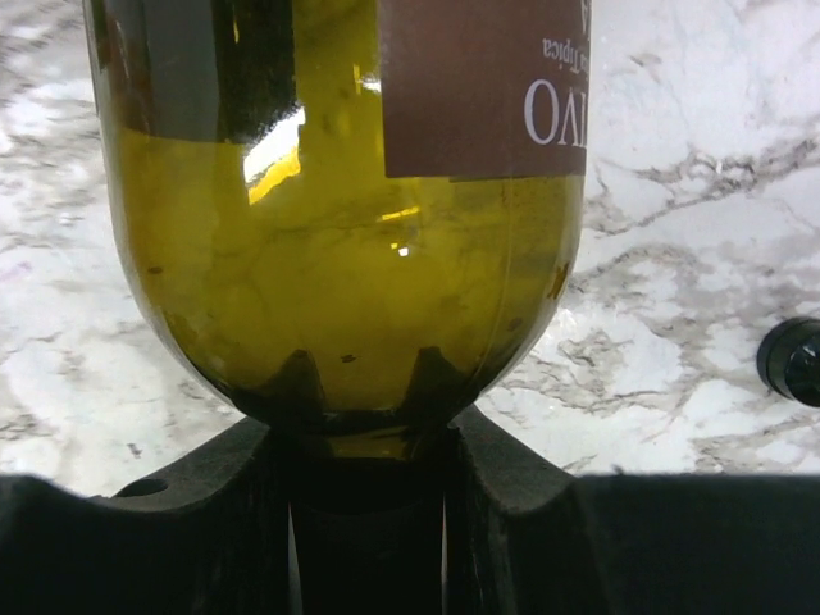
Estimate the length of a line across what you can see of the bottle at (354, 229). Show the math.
True size: about 7.8 cm
Opposite edges: (115, 229), (579, 229)
Size in pixels = 579 - 115 = 464 px
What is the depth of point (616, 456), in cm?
28.8
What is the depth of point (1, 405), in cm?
28.5
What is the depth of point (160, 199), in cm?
8.0
